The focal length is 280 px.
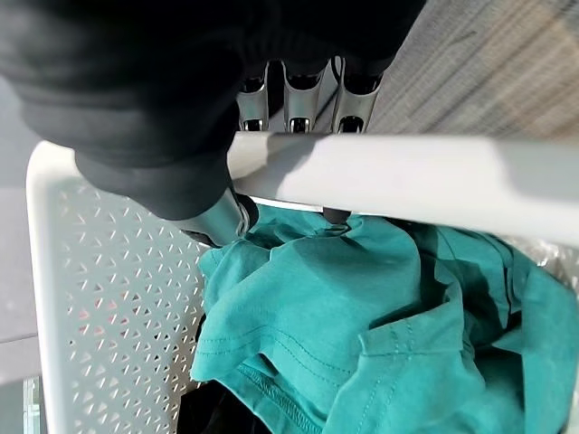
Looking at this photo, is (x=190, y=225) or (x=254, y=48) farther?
(x=190, y=225)

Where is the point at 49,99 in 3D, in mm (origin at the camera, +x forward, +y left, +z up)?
(48, 39, 22)

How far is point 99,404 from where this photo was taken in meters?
0.20

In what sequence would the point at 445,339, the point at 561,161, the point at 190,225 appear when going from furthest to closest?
the point at 445,339, the point at 190,225, the point at 561,161

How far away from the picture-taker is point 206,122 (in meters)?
0.06

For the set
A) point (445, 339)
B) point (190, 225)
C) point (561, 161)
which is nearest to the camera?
point (561, 161)

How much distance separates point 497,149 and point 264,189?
68 mm

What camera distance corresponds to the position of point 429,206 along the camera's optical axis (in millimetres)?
78

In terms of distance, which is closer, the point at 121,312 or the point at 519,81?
the point at 121,312

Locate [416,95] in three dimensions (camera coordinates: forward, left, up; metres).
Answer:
(0.759, -0.367, 0.353)

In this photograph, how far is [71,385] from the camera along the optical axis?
0.630ft

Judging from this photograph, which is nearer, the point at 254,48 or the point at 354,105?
the point at 254,48

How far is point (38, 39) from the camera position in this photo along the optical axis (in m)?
0.04

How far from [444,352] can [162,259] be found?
18.8cm

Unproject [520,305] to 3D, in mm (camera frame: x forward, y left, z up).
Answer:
(159, -135, -43)

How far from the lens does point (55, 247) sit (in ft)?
0.51

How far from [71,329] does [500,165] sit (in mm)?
220

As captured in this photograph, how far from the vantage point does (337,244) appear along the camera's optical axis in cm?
16.7

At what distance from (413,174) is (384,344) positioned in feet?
0.28

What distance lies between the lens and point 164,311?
9.05 inches

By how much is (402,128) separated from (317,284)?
78.5cm

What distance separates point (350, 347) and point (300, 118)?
0.382ft

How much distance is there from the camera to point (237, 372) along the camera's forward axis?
192mm
